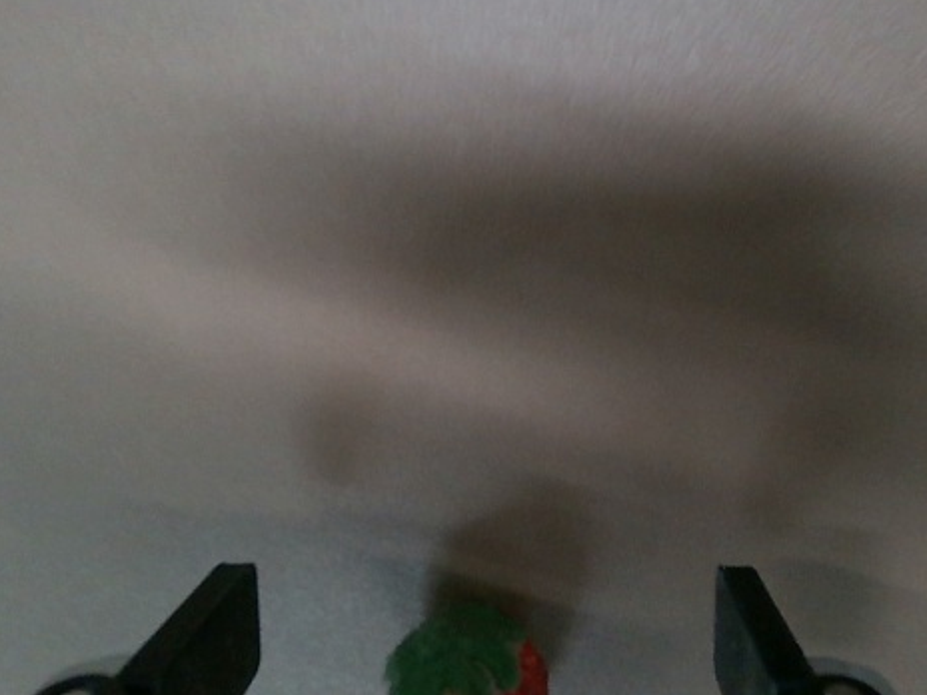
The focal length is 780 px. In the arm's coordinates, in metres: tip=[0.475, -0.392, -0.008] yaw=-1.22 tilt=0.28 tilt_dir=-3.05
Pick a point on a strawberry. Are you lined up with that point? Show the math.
Strawberry: at (466, 680)
Going straight down, the gripper lands at: (489, 582)
Error right in the picture ~ -0.001 m
Error up in the picture ~ 0.000 m
Picture right, in the arm's axes = (cos(yaw), sin(yaw)) = (cos(-1.22), sin(-1.22)) = (0.344, -0.939)
Picture up, in the arm's axes = (-sin(yaw), cos(yaw)) = (0.939, 0.344)
Move = error right * picture right + error up * picture up = -0.001 * (0.344, -0.939) + 0.000 * (0.939, 0.344) = (0.000, 0.001) m
New position = tip + move = (0.475, -0.392) + (0.000, 0.001) = (0.475, -0.391) m
Length of the move = sqrt(0.000**2 + 0.001**2) = 0.001 m
Lined up (within 0.02 m)? 0.001 < 0.02, so yes
